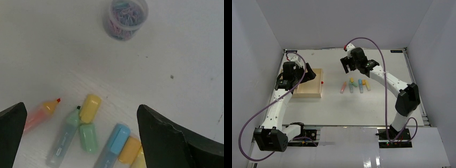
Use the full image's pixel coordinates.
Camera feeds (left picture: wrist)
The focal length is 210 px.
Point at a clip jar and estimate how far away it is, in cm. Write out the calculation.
Pixel: (127, 14)
Edges: (109, 7), (142, 24)
Size in pixels = sqrt((142 - 109)^2 + (24 - 7)^2) = 37 px
Real size: about 5.6 cm
Depth = focal length * real size / size in pixels = 210 * 5.6 / 37 = 31.8 cm
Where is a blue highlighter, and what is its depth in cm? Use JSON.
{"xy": [106, 160], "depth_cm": 32.9}
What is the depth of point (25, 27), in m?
0.344
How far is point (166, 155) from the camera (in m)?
0.095
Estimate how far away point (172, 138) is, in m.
0.088
